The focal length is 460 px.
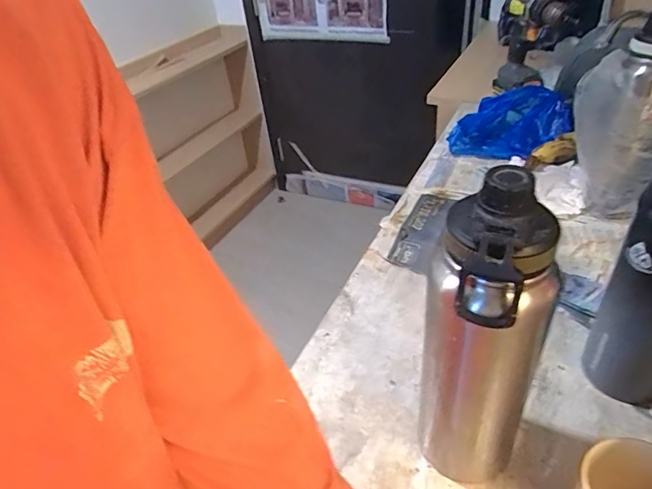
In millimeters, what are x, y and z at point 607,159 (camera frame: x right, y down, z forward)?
(402, -122, 641)

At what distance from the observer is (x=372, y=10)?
1710 mm

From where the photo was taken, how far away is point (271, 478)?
299 mm

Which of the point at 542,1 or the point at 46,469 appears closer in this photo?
the point at 46,469

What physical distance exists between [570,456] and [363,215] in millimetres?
1997

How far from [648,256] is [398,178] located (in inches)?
76.52

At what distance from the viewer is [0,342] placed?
17.9 centimetres

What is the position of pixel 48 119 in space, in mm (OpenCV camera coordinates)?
(-113, -51, 192)

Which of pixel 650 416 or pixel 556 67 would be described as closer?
pixel 650 416

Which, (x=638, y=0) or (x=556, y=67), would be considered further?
(x=556, y=67)

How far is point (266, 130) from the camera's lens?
2.463 meters

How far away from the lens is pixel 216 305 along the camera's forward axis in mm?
307

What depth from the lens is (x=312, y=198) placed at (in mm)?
2487

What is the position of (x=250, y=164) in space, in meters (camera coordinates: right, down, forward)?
(-0.411, -0.437, 2.514)

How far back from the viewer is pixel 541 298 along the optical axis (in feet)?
0.942

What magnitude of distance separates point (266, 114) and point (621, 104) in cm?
202.3

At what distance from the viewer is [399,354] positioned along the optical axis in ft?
1.728

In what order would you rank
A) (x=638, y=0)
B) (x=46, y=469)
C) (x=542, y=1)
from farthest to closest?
1. (x=542, y=1)
2. (x=638, y=0)
3. (x=46, y=469)

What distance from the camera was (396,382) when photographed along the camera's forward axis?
499mm

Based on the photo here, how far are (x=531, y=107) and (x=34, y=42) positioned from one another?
0.886 metres

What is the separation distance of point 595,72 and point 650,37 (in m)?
0.091

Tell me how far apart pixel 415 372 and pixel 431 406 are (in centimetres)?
12.5

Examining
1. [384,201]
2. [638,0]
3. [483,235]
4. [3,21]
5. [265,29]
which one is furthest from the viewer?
[384,201]
